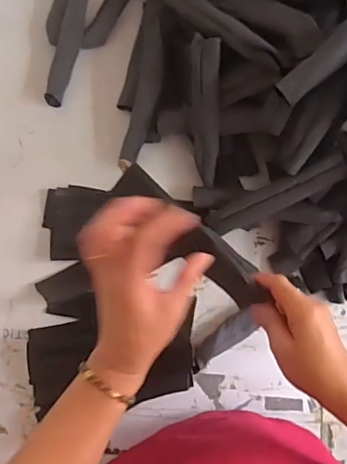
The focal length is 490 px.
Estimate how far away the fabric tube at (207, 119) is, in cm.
60.9
